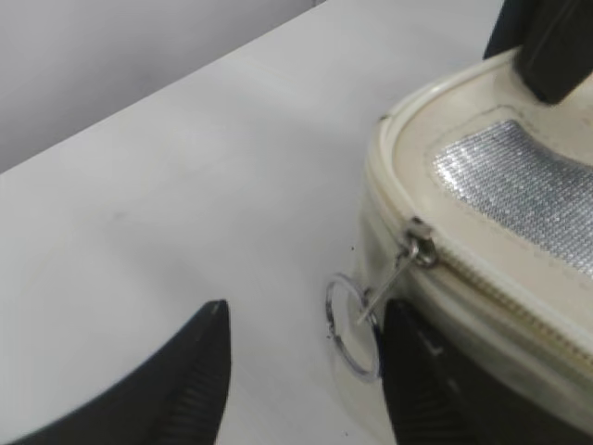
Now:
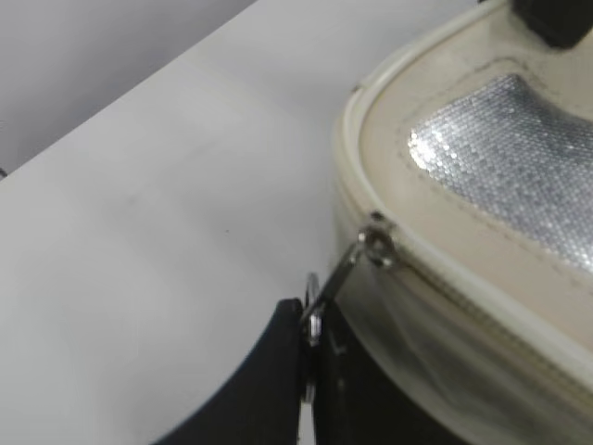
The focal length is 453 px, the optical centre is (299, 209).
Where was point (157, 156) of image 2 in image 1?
[128, 172]
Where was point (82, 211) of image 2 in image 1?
[41, 224]
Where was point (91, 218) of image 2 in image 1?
[51, 232]
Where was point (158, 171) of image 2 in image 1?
[129, 188]
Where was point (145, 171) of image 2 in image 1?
[114, 186]
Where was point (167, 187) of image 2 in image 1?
[137, 205]
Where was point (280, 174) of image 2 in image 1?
[256, 199]
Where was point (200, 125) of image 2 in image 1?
[175, 145]
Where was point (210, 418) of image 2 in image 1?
on the gripper
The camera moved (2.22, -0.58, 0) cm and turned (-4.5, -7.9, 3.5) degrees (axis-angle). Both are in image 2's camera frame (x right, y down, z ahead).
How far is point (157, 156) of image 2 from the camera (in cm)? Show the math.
Match in image 1: (128, 172)
Lens distortion: small
Corrected for the turn = (128, 172) rotated by (4.5, 7.9, -3.5) degrees = (192, 146)
Disparity in x = 192 - 157 = 35 px
Pixels from centre = 192 - 299 = -107 px
Depth = (focal length · move right - pixels from centre · move ahead) / disparity = (453 · 2.22 - (-107) · 0) / 35 = (1005.66 - 0) / 35 = 1005.66 / 35 = 28.7 cm
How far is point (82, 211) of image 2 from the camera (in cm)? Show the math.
Match in image 1: (41, 224)
Lens distortion: small
Corrected for the turn = (41, 224) rotated by (4.5, 7.9, -3.5) degrees = (119, 201)
Disparity in x = 119 - 82 = 37 px
Pixels from centre = 119 - 299 = -180 px
Depth = (focal length · move right - pixels from centre · move ahead) / disparity = (453 · 2.22 - (-180) · 0) / 37 = (1005.66 - 0) / 37 = 1005.66 / 37 = 27.2 cm
